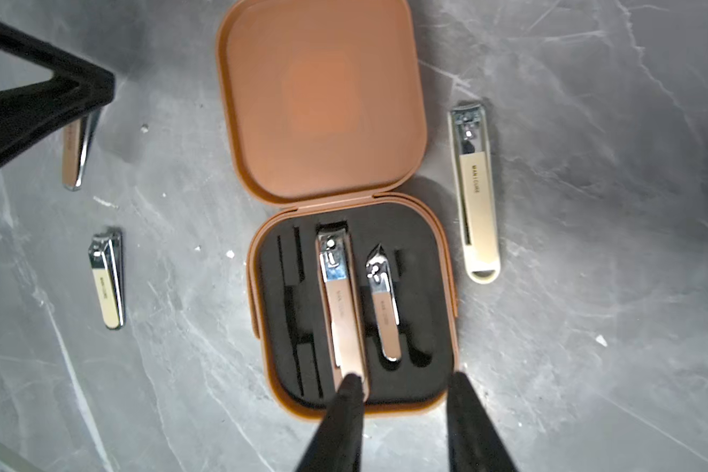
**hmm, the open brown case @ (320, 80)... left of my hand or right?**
left

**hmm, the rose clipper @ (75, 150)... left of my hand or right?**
left

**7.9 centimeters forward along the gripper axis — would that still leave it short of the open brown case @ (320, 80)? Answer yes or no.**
Yes.

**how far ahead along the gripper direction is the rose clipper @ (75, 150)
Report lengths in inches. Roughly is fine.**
6

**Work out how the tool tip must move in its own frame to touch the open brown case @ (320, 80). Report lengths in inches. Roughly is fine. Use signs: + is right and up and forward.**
-1, 2, 5

